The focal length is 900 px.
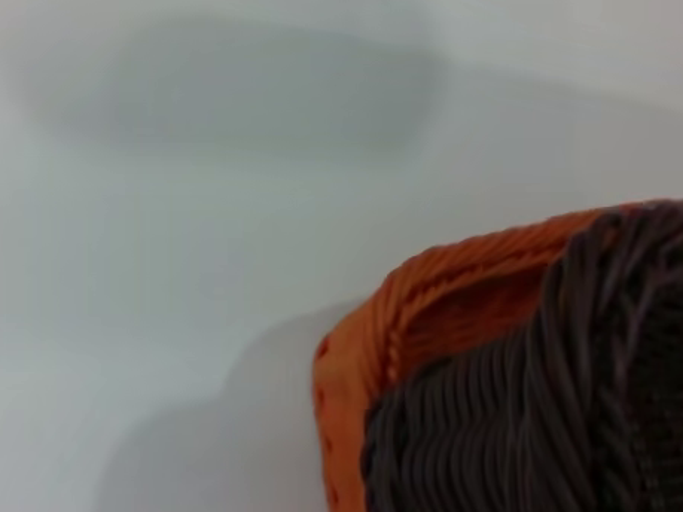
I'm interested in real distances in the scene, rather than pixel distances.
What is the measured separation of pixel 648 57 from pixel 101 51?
26.0cm

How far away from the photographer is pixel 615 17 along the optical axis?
0.43 m

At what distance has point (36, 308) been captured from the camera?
0.31 m

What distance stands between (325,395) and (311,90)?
0.397ft

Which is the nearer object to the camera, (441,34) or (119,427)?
(119,427)

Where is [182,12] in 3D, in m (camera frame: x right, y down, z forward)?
(-0.059, -0.090, 0.336)

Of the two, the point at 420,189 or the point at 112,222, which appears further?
the point at 420,189

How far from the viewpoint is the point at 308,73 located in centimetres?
35.9

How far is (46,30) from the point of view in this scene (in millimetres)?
314

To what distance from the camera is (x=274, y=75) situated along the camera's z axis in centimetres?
35.3

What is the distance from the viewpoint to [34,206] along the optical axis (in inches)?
12.30

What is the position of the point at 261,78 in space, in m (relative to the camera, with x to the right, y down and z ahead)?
(-0.031, -0.069, 0.351)

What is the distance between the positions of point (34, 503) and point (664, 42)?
35.0cm

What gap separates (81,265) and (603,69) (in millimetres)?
256

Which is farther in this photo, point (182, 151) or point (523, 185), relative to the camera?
point (523, 185)

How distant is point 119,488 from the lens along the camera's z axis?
0.33 meters

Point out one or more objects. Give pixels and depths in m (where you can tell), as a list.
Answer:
- orange basket (354, 381): 0.273 m
- brown basket (607, 441)

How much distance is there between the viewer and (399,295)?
0.27 meters
